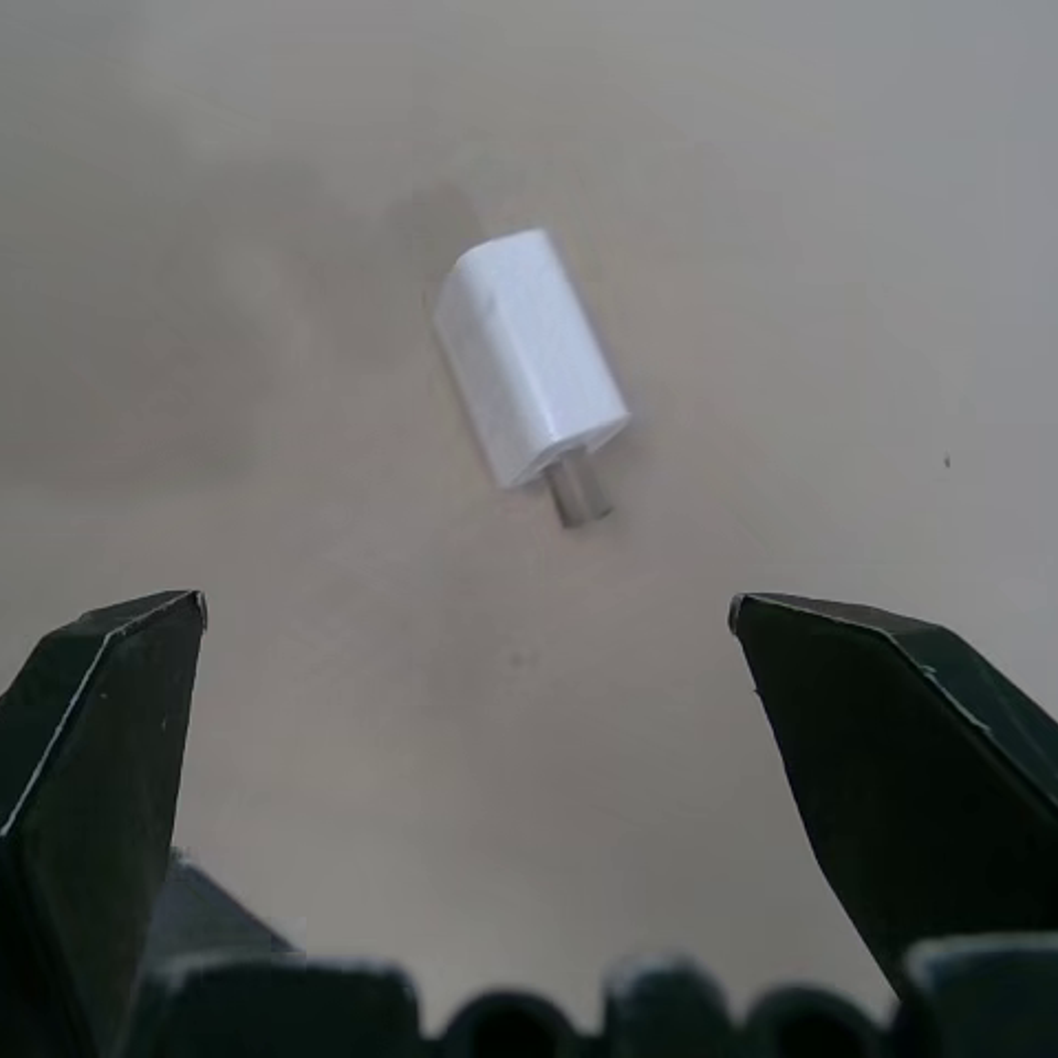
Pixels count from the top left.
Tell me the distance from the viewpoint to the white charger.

Around 17.7 centimeters.

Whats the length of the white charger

Estimated 6.2 centimeters.

